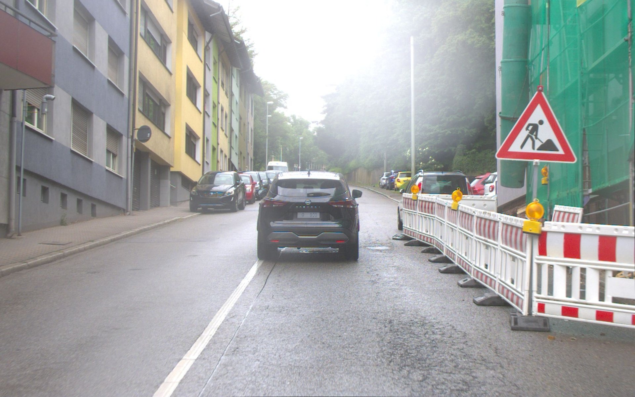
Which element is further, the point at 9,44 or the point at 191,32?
the point at 191,32

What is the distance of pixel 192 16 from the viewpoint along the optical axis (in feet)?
175

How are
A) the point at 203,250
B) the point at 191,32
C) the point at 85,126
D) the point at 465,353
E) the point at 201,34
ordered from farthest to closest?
the point at 201,34
the point at 191,32
the point at 85,126
the point at 203,250
the point at 465,353

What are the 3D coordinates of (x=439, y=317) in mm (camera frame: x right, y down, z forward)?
(1303, 1284, 11945)

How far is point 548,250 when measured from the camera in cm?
1149

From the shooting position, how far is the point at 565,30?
20.9 meters

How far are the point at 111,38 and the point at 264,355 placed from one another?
26.2 metres

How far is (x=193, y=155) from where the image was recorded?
53269mm

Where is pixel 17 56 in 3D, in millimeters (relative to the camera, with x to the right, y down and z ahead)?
(-5494, -2525, 20866)

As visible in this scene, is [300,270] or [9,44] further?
[9,44]

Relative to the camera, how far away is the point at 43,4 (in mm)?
27804

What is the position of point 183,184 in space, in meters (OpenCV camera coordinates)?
(-6.11, -0.45, 52.68)

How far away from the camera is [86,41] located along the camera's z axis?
32246mm

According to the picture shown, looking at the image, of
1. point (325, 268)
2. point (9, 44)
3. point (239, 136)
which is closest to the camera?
point (325, 268)

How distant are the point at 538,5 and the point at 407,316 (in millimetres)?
12756

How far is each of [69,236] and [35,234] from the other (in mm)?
742

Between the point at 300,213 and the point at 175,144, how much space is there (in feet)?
96.8

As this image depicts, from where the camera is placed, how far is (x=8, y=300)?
1433 centimetres

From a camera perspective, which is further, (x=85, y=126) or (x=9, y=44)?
(x=85, y=126)

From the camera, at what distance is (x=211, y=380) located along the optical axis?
861cm

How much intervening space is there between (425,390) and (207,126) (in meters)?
50.9

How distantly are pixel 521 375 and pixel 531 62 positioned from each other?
15112 millimetres

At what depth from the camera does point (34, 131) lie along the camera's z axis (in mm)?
25267
